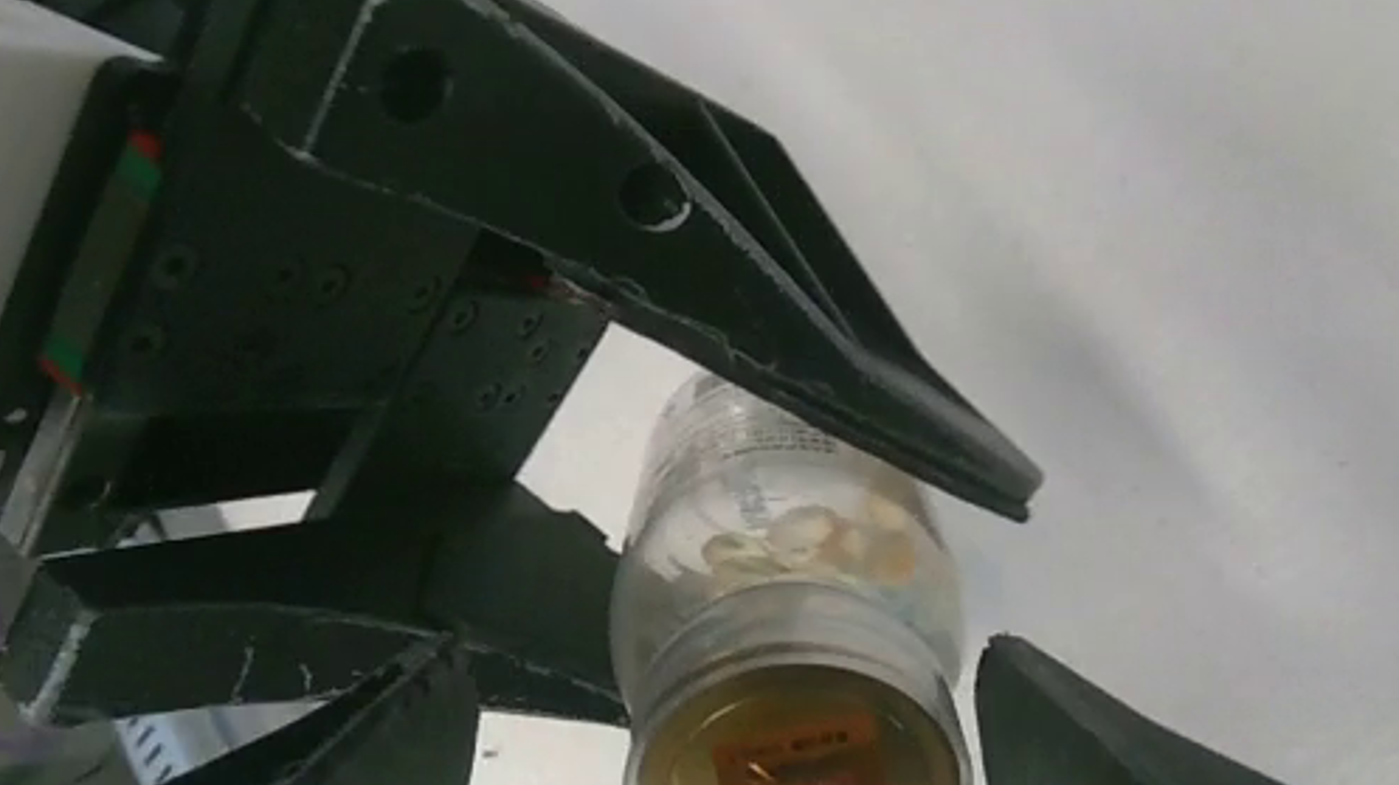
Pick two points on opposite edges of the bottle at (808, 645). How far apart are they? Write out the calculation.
Physical size ≈ 4.7 cm
Edges: (615, 660), (958, 635)
Size in the image = √((958 − 615)² + (660 − 635)²) = 344 px
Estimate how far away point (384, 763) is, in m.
0.110
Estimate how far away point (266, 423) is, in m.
0.154
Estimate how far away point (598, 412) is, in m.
0.412
